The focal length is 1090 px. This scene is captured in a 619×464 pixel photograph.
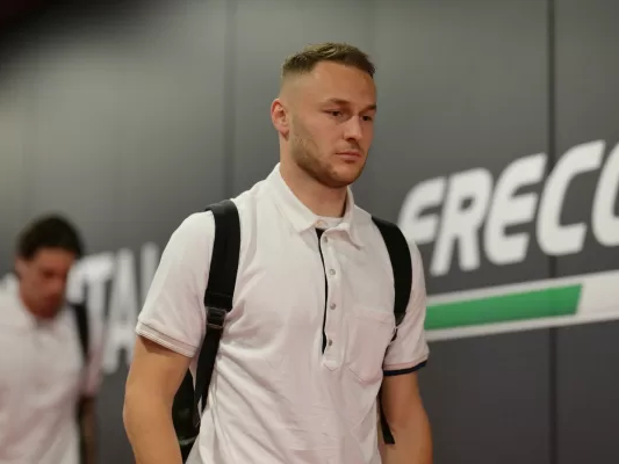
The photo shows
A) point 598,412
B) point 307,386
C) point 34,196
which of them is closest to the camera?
point 307,386

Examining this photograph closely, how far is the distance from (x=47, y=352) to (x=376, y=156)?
4.64 ft

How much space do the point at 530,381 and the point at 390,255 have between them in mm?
1145

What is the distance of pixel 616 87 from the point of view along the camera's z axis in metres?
3.21

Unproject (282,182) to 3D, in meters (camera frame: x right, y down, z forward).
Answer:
(-0.06, -0.11, 2.40)

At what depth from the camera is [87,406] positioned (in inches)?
161

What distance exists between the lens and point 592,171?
3228mm

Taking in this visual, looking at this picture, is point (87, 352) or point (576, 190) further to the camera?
point (87, 352)

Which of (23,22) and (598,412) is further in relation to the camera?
(23,22)

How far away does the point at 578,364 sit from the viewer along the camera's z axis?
10.6 ft

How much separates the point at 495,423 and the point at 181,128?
2.32 metres

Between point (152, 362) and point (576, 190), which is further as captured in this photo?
point (576, 190)

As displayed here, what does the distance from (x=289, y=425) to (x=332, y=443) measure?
0.31 ft

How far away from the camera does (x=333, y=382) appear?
2.21 meters

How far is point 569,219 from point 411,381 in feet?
3.55

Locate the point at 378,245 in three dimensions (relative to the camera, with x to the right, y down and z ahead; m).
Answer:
(0.15, 0.03, 2.44)

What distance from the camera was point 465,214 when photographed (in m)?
3.65

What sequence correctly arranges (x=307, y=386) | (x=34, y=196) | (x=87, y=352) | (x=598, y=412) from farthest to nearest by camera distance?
(x=34, y=196)
(x=87, y=352)
(x=598, y=412)
(x=307, y=386)

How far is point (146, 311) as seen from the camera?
2199 millimetres

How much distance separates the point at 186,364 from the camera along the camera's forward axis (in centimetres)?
222

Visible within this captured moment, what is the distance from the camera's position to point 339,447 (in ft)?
7.13

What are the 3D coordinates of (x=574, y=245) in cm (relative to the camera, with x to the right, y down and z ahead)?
(79, 4, 327)

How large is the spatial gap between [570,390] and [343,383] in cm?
127
